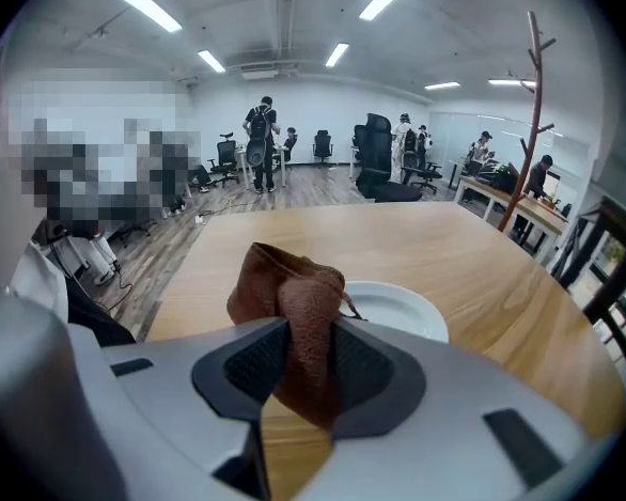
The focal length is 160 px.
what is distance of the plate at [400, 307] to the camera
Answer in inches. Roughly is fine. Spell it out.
Seven inches.

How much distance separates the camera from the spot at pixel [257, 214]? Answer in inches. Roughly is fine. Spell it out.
Fourteen inches.

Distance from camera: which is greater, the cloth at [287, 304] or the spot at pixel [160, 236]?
The spot at pixel [160, 236].

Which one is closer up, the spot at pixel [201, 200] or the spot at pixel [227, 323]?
The spot at pixel [227, 323].

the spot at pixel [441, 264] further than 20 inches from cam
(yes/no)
No.

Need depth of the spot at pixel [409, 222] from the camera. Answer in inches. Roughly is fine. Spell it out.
Thirteen inches.

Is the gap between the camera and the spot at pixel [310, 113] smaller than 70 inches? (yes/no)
No.

